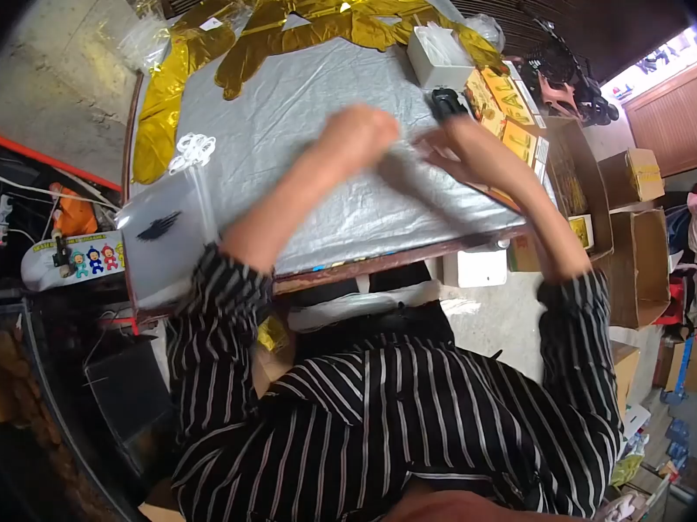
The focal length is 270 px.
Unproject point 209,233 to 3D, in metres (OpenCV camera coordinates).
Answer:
(-0.228, -0.044, 0.398)

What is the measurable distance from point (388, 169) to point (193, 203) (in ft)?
1.100

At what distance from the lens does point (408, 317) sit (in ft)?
1.575

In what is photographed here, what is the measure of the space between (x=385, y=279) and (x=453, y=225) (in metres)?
0.262

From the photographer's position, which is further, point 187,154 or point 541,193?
point 187,154

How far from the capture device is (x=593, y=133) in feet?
3.275

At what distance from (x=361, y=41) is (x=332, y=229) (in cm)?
42.4

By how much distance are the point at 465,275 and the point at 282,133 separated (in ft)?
2.708

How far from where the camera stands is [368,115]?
0.270 meters

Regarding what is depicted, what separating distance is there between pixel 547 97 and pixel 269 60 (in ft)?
4.253

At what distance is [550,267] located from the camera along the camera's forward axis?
0.272m

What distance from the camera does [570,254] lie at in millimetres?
242

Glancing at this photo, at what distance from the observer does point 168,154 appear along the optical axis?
0.413m

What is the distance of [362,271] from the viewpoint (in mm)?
404

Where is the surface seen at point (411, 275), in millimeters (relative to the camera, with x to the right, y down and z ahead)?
(148, 34, 626)

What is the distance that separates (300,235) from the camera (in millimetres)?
420

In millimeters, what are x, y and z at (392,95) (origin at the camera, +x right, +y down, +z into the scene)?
(80, -311, 431)

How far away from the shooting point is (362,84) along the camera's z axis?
433 millimetres

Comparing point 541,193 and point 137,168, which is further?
point 137,168

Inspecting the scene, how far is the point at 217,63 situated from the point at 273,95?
208mm
